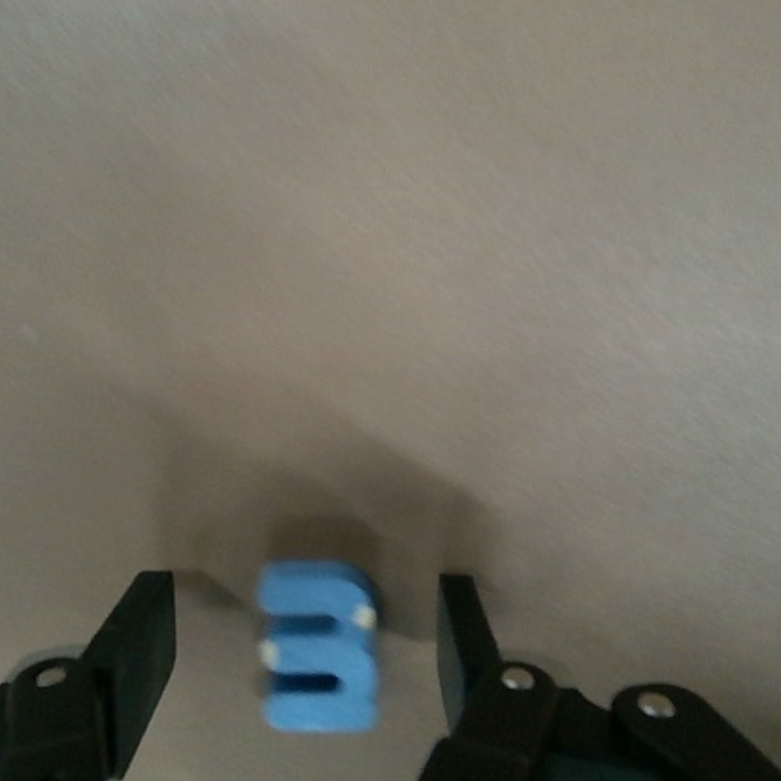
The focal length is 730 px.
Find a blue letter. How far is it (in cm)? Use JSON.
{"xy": [315, 646], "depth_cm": 14.1}
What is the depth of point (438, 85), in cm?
13.7
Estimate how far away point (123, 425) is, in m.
0.15
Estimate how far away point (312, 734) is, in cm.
16.2
